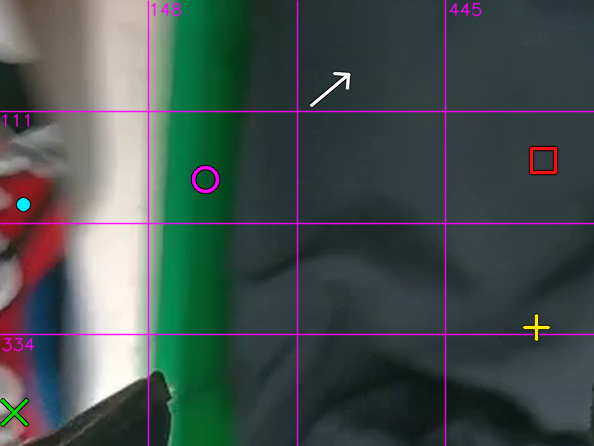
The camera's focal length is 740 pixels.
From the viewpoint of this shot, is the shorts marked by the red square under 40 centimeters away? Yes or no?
yes
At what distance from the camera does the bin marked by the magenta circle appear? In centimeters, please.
Depth: 26.4 centimeters.
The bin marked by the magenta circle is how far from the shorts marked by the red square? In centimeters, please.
It's about 11.5 centimeters.
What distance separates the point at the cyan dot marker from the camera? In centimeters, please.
Estimated at 29.4 centimeters.
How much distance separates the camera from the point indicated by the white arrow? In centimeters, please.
Maybe 26.2 centimeters.
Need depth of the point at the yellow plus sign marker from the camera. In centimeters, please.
I'd say 23.6 centimeters.
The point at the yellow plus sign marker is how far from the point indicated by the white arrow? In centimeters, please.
10.7 centimeters or so.
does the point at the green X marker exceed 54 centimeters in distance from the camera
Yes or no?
no
